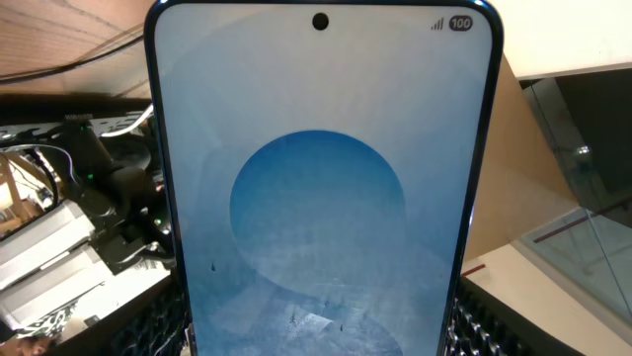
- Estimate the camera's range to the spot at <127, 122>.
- 51.4 centimeters
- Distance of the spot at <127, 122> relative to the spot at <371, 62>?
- 55.2 centimeters
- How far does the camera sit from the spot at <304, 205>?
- 8.0 centimeters
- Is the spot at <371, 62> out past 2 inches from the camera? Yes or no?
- yes
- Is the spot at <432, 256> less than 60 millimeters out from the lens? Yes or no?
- no
